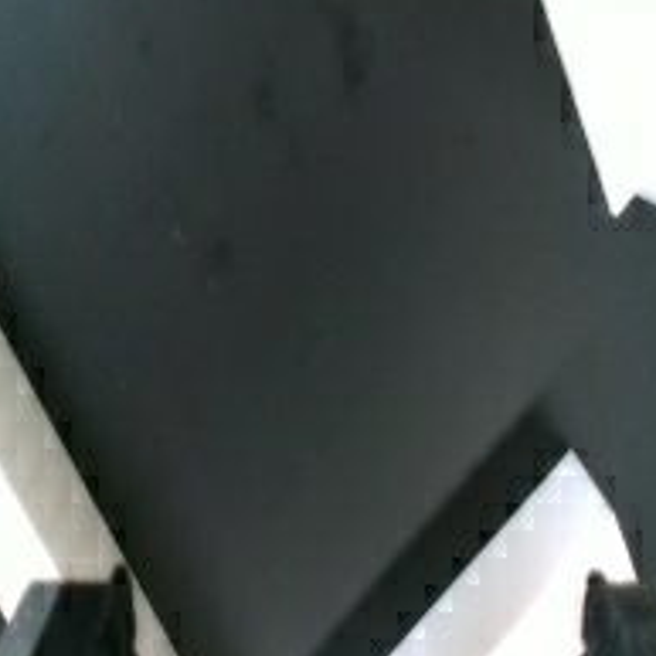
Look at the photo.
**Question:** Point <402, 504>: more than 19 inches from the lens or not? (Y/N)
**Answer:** N

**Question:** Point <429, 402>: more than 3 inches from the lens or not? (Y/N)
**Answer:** Y

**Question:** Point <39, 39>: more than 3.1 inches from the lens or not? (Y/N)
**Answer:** Y

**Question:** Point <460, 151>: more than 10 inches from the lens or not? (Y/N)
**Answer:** N

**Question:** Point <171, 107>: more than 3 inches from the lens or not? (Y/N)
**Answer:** Y

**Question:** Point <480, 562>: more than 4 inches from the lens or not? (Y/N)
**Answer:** Y

